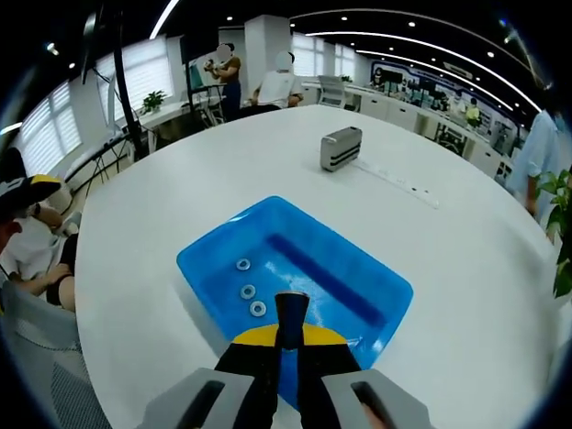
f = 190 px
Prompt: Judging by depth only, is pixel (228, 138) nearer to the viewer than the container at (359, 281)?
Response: No.

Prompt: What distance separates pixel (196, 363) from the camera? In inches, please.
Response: I'd estimate 4.7 inches.

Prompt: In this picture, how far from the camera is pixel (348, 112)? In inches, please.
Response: The camera is 32.3 inches from pixel (348, 112).

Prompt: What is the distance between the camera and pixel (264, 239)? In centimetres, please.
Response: The depth is 22.0 centimetres.

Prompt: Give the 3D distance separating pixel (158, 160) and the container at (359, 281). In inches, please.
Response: The distance is about 22.4 inches.

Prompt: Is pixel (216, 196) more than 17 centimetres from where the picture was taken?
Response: Yes.

